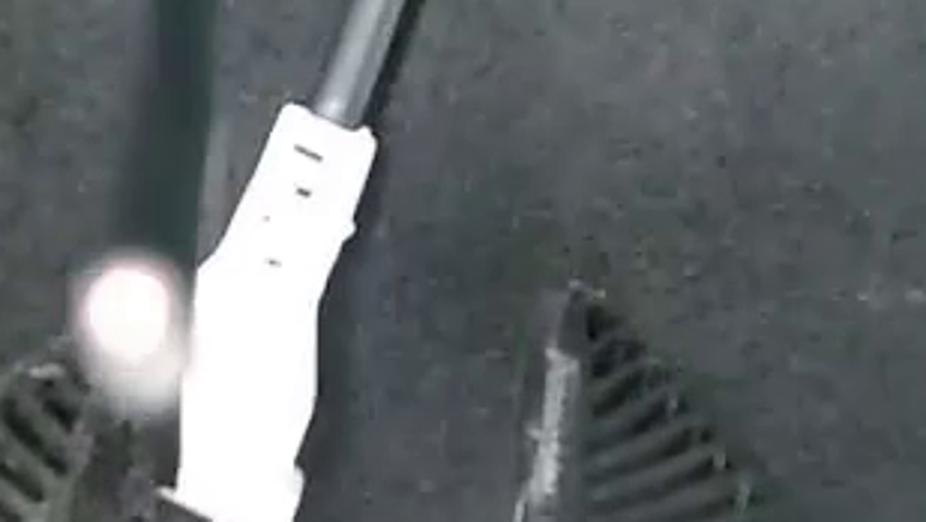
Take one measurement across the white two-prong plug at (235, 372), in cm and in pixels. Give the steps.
Actual size ~ 1.3 cm
Opposite edges: (191, 363), (317, 391)
Apparent size = sqrt((317 - 191)**2 + (391 - 363)**2) = 129 px
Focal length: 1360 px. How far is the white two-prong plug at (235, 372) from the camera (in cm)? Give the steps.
Depth = focal length * actual size / apparent size = 1360 * 1.3 / 129 = 13.7 cm
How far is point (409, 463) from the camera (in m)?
0.138
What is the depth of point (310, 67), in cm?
12.8
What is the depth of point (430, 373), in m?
0.135
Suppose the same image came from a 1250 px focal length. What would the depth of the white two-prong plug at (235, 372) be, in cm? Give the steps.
Depth = focal length * actual size / apparent size = 1250 * 1.3 / 129 = 12.6 cm
